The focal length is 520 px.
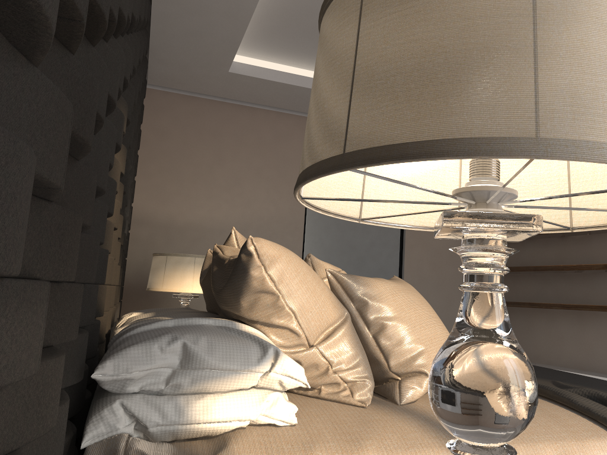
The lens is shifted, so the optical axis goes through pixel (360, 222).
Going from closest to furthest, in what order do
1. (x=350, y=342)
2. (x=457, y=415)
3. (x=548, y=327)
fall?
(x=457, y=415) < (x=350, y=342) < (x=548, y=327)

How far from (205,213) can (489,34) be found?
13.4 ft

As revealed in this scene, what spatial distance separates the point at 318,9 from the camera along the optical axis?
328 cm

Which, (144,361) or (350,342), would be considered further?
(350,342)

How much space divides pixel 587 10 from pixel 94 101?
0.67 m

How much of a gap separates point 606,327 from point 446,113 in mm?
4419

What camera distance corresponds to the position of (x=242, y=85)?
409 cm

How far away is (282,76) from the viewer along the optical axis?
4.00 meters

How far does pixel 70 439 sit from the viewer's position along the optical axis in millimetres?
1030

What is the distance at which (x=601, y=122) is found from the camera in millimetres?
422

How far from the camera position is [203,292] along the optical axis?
83.7 inches

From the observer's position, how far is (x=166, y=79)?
4.03m

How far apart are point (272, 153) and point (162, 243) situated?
3.92ft

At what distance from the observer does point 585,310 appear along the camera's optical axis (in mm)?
4207

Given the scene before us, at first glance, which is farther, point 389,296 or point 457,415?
point 389,296

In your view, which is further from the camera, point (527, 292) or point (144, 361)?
point (527, 292)

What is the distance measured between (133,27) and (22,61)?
132cm

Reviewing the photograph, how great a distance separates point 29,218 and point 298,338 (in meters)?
0.90

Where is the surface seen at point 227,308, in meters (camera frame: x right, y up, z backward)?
(-0.38, -0.25, -1.48)

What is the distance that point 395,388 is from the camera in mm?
1472

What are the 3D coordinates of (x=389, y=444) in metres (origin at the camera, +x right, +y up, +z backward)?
(0.06, -0.50, -1.18)

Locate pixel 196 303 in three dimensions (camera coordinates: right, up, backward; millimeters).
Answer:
(-1318, -652, -4179)

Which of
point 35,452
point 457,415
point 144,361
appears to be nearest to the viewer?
point 457,415
